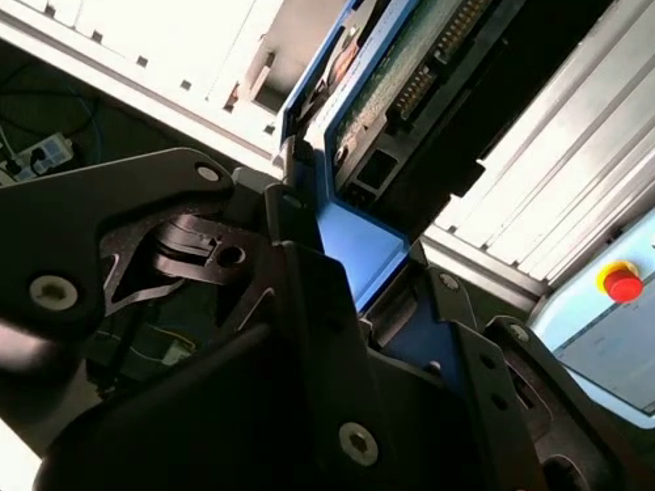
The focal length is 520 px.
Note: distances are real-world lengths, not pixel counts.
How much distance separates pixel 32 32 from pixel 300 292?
42.9cm

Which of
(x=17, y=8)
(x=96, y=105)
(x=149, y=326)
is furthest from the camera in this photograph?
(x=149, y=326)

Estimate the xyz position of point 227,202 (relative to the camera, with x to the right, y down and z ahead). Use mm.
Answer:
(-22, -9, 111)

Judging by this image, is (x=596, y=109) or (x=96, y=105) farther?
(x=96, y=105)

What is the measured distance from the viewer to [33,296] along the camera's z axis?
66 mm

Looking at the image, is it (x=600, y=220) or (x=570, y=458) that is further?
(x=600, y=220)

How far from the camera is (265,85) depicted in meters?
0.414

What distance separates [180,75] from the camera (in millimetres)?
418

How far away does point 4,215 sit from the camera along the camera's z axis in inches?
2.87

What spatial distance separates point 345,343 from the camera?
84 millimetres

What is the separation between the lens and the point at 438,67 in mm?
122

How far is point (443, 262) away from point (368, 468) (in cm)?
46.9

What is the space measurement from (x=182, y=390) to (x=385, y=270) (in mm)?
79

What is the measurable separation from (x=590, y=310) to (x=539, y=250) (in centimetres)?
7.3

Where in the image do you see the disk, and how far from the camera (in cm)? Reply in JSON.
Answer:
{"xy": [430, 42], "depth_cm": 12.3}

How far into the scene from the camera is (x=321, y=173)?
5.67 inches

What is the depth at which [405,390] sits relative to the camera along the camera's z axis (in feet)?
0.301

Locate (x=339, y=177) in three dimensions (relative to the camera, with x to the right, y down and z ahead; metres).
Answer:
(0.003, -0.018, 0.140)
